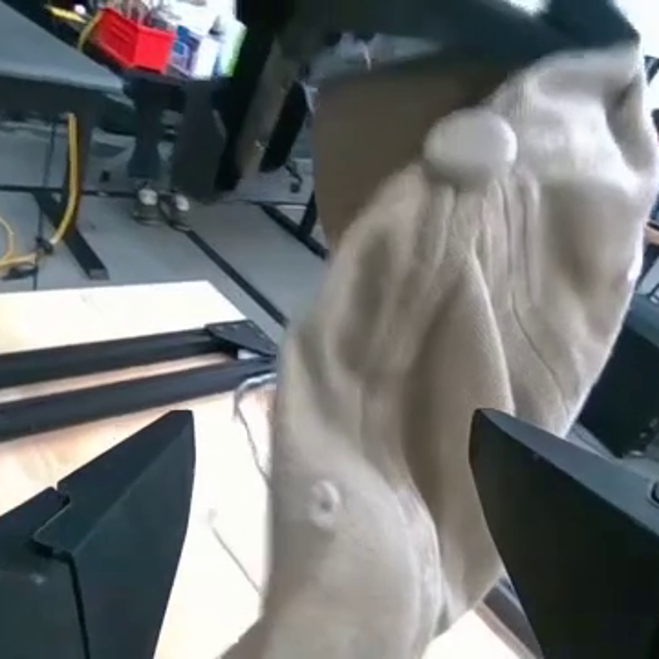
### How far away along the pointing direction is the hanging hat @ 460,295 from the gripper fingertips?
3.4 centimetres ahead.

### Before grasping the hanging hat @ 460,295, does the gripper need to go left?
Nope

